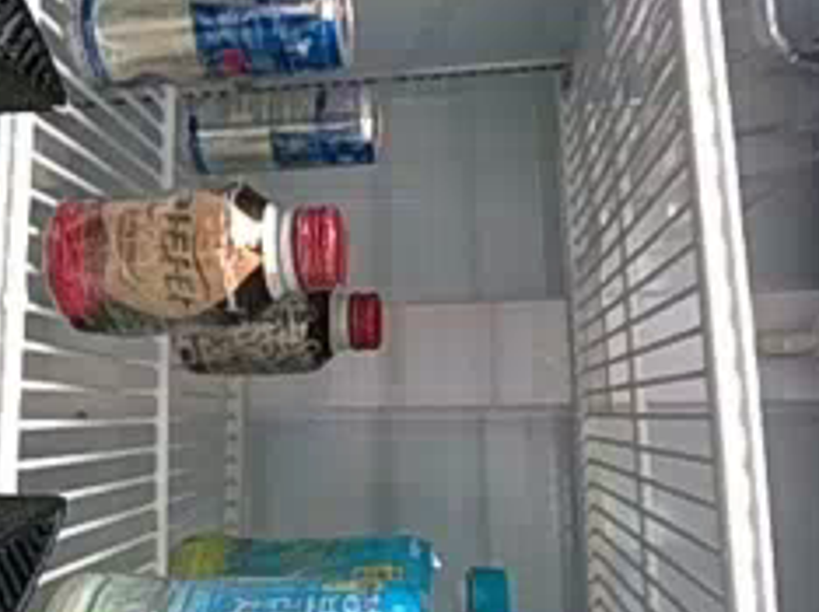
For a grab at the centre of this view, which way would the grab be too far relative to the red-capped bottle at (x=194, y=257), right or left?
Answer:
right
Suppose a robot must pull the red-capped bottle at (x=194, y=257), not push it, so it lines up with the image centre. Which side of the red-capped bottle at (x=194, y=257) should the gripper hold, right or left?
Answer:
right
